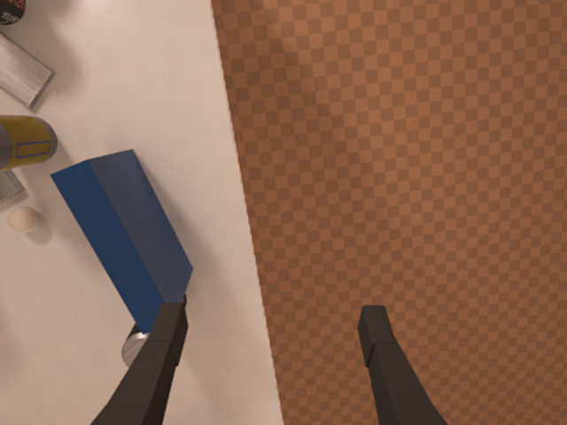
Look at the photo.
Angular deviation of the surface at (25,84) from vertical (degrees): 90
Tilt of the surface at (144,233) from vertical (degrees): 0
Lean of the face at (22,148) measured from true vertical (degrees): 0
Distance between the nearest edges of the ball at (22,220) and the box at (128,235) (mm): 107
